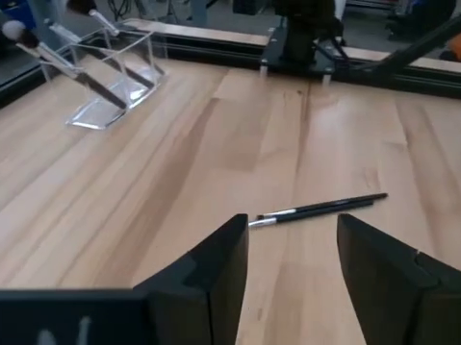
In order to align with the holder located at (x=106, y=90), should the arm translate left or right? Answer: left
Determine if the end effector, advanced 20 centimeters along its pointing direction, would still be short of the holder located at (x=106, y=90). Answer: yes
